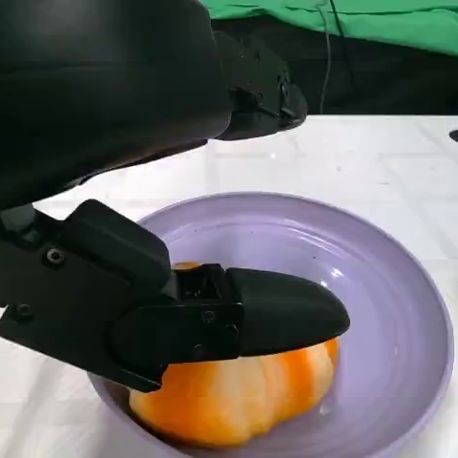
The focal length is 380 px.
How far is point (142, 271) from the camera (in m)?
0.10
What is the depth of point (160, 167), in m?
0.38
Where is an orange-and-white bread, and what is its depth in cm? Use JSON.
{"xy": [241, 396], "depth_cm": 14.7}
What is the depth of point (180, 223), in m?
0.27
